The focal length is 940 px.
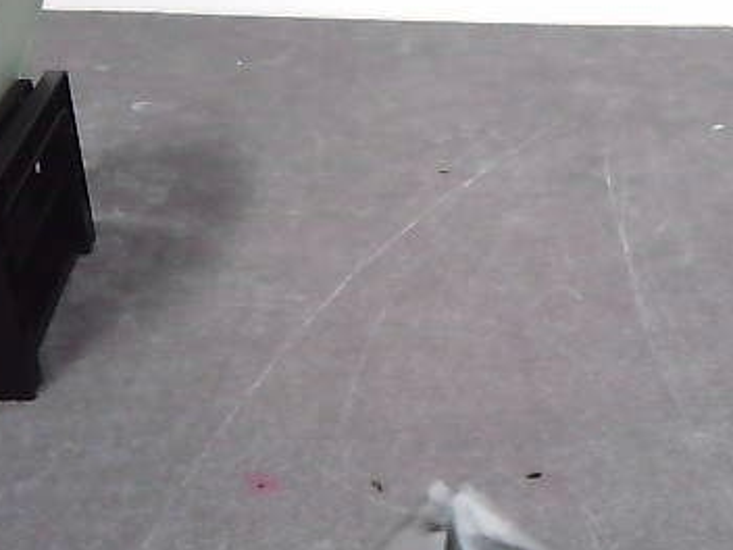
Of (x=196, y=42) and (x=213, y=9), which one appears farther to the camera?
(x=213, y=9)

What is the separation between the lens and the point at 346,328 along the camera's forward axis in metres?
0.383

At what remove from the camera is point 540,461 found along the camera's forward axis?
0.314m

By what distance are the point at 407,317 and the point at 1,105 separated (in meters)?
0.169

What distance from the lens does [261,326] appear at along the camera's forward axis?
1.259 feet

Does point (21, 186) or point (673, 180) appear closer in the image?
point (21, 186)

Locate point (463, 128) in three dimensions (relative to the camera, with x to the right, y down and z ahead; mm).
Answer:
(59, -90, 577)

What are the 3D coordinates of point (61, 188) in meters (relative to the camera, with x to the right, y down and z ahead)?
(-0.122, -0.034, 0.396)

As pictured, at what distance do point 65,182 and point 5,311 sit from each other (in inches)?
3.64

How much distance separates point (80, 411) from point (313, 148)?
247 mm

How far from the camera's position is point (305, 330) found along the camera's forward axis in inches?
15.01

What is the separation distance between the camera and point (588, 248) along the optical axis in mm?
448

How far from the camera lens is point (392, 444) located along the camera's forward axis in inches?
12.66

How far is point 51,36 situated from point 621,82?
40.0 centimetres

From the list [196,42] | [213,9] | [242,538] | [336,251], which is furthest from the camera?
[213,9]

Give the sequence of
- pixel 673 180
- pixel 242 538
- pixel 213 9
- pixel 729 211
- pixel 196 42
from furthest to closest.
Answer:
pixel 213 9 → pixel 196 42 → pixel 673 180 → pixel 729 211 → pixel 242 538

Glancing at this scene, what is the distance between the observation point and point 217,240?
0.445 meters

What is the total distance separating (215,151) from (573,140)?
8.26 inches

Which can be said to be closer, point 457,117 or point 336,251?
point 336,251

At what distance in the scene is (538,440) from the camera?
1.064ft

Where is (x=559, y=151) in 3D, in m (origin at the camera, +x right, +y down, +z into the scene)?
(0.113, -0.073, 0.550)

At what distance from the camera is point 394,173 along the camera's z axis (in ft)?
1.694

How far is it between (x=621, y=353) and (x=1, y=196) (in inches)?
9.18
